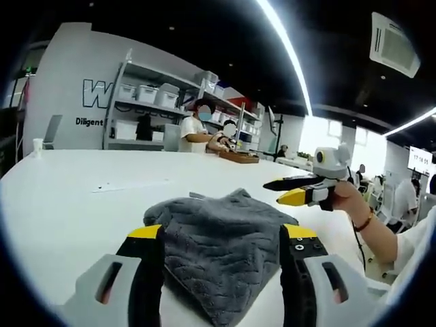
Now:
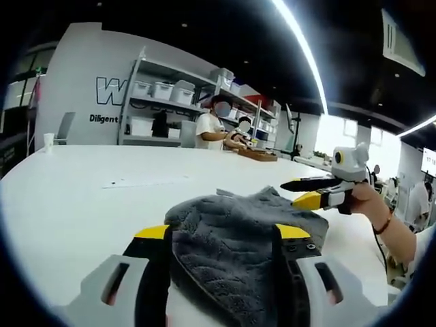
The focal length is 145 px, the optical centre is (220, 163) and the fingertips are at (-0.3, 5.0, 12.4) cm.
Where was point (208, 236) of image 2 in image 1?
[177, 231]
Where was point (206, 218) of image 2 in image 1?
[177, 217]
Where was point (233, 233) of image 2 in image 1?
[199, 229]
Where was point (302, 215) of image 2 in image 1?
[269, 215]
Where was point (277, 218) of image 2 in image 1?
[243, 217]
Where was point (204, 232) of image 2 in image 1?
[175, 228]
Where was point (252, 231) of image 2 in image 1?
[216, 229]
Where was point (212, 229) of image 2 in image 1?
[182, 226]
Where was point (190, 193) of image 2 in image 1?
[166, 195]
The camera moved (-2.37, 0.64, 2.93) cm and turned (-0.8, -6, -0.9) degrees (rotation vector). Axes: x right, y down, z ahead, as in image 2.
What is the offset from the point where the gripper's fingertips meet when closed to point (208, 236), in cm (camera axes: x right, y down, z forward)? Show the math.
In image 1: (177, 231)
Lens distortion: too large to triangulate
Depth: about 13.0 cm
Right of the camera: about -1.2 cm
Down from the camera: about 7.3 cm
Offset = (right, down, depth) - fingertips = (-1.2, 7.3, 13.0) - (-0.3, 5.0, 12.4) = (-0.9, 2.3, 0.6) cm
Between the fingers? no
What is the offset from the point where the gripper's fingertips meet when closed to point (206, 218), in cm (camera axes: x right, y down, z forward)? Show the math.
In image 1: (177, 217)
Lens distortion: too large to triangulate
Depth: about 15.1 cm
Right of the camera: about -1.5 cm
Down from the camera: about 6.0 cm
Offset = (right, down, depth) - fingertips = (-1.5, 6.0, 15.1) - (-0.3, 5.0, 12.4) = (-1.2, 1.0, 2.7) cm
Between the fingers? no
